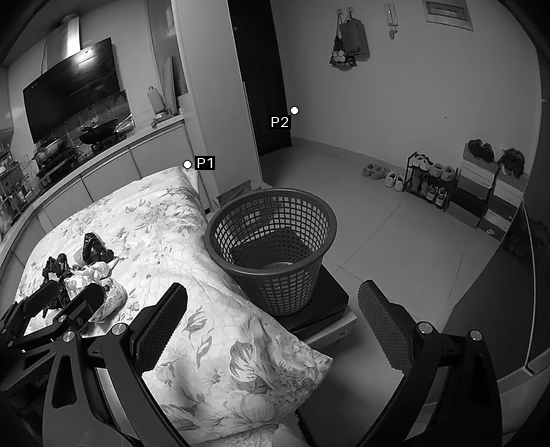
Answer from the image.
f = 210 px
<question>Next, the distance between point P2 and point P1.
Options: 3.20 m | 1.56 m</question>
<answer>1.56 m</answer>
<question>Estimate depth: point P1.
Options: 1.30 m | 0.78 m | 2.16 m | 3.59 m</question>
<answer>1.30 m</answer>
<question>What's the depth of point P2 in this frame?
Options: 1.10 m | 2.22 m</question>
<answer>2.22 m</answer>
